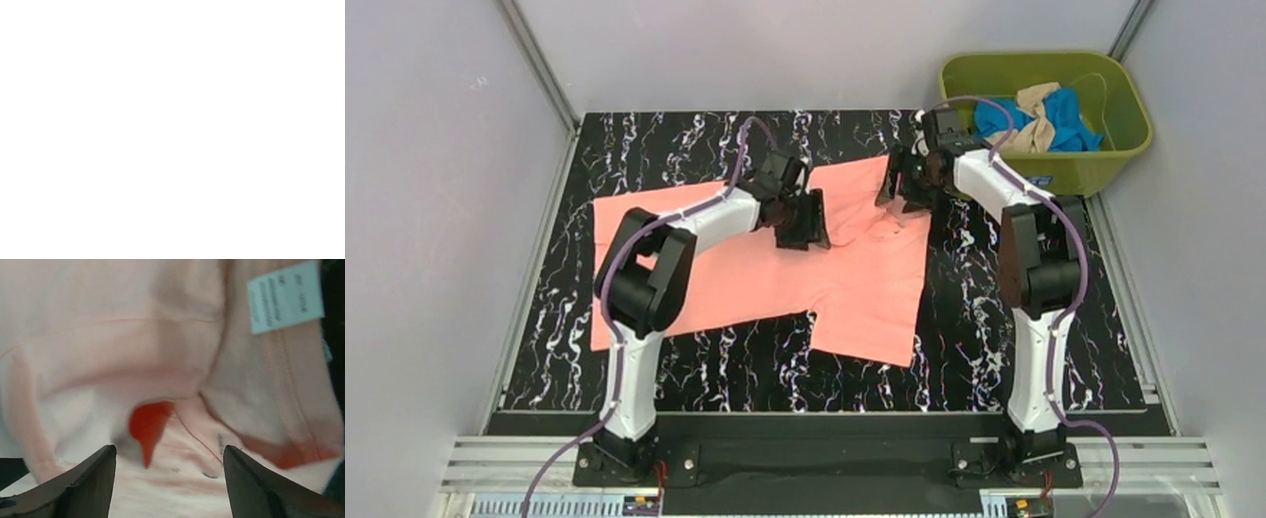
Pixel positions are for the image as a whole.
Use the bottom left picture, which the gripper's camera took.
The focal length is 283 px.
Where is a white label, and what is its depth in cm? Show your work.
Location: (284, 296)
Edges: (277, 270), (291, 325)
Apparent size = sqrt((291 - 277)^2 + (325 - 270)^2) = 57 px
Physical size: about 2.5 cm
Depth = focal length * physical size / apparent size = 283 * 2.5 / 57 = 12.4 cm
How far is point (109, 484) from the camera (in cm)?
13.4
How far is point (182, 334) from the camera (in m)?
0.162
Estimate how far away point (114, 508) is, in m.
0.250
